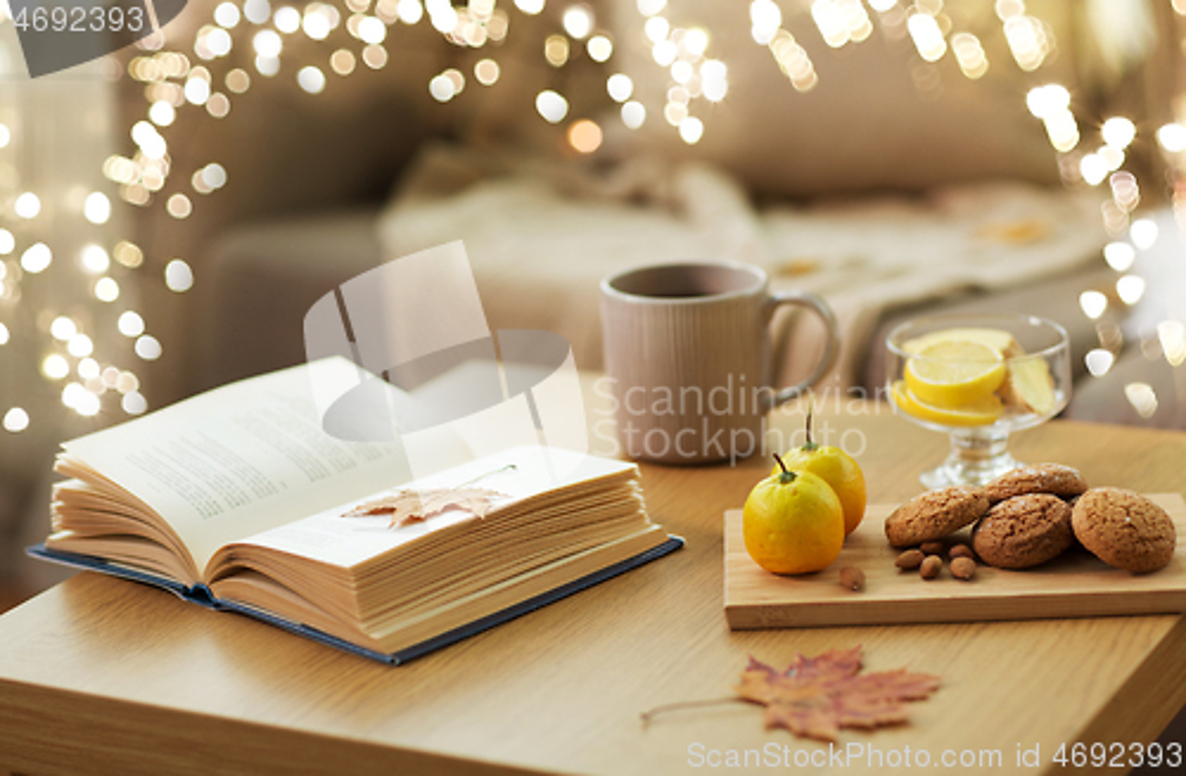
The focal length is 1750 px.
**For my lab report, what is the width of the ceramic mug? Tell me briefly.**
Somewhere near 11.9 cm.

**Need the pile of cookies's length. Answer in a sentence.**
It comes to about 12.1 cm.

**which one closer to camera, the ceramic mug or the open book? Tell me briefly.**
The open book, I think.

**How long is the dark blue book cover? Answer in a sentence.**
I'd guess 29.7 cm.

